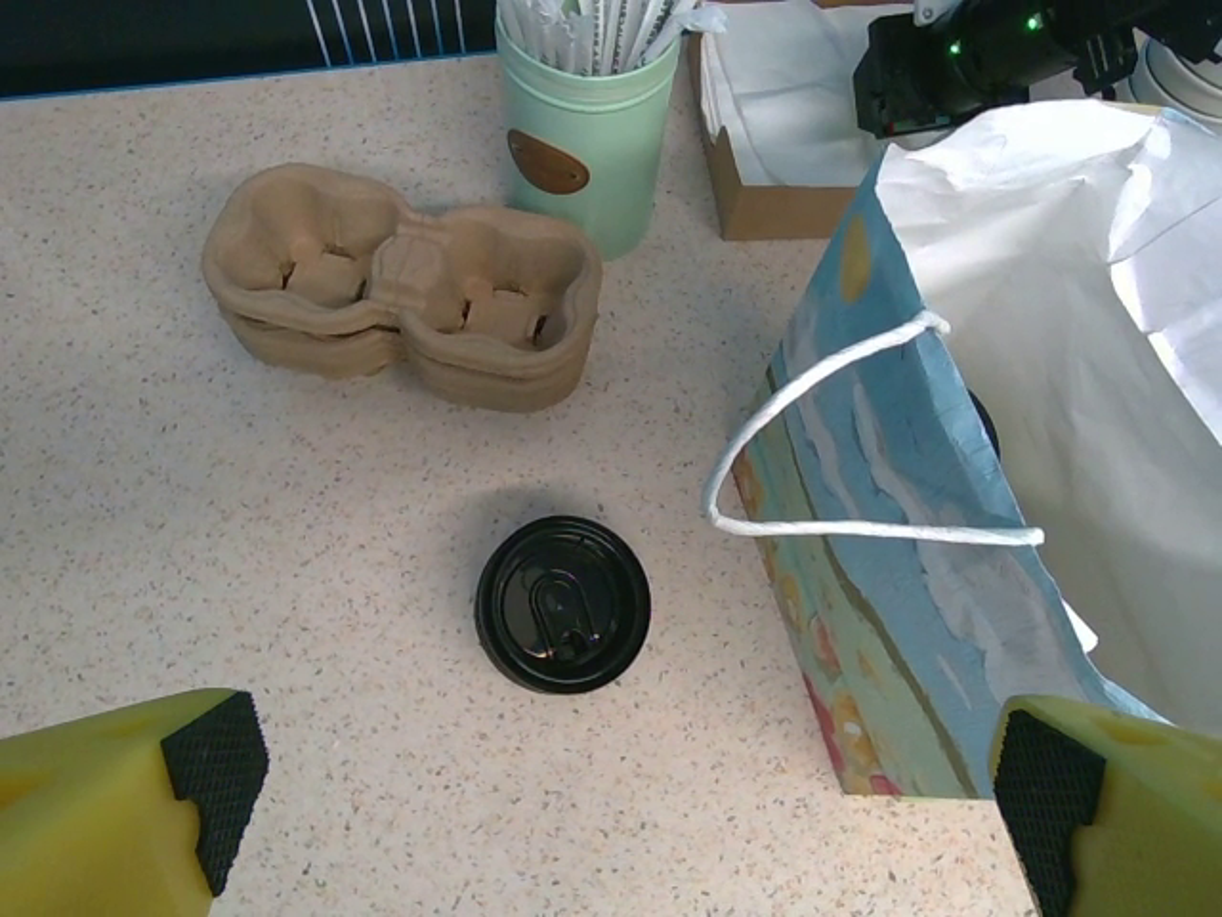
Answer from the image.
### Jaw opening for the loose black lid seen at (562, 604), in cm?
9.1 cm

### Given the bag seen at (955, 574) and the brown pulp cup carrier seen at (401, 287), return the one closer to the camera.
the bag

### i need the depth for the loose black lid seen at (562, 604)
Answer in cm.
39.2 cm

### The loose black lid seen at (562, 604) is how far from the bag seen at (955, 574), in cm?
21.3 cm

